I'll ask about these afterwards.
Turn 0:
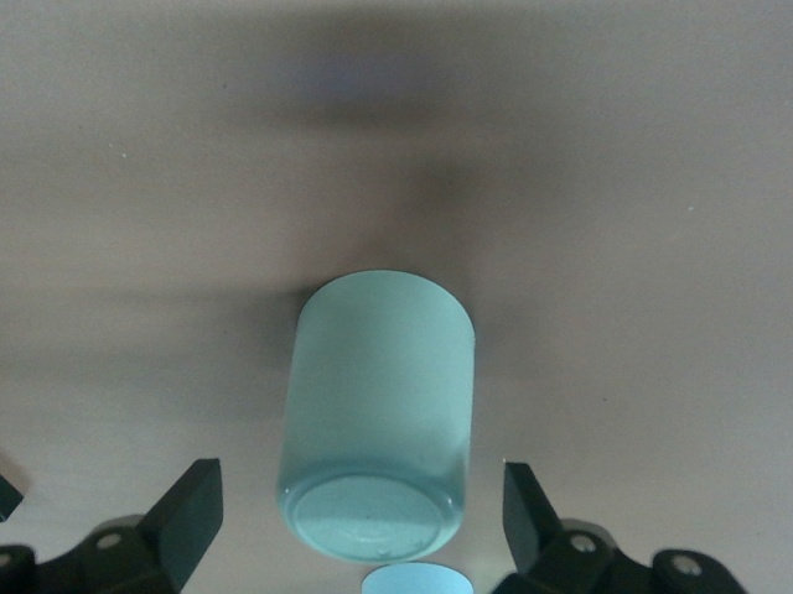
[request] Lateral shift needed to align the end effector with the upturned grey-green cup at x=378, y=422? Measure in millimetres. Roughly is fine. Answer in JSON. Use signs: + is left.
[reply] {"left_mm": -5}
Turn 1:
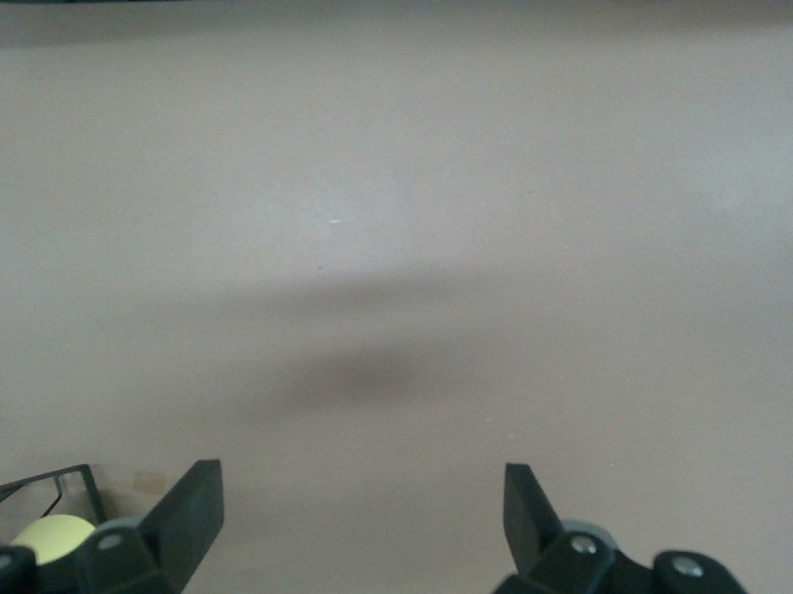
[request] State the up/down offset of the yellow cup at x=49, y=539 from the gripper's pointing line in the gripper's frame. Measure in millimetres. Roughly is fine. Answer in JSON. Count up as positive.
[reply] {"up_mm": -168}
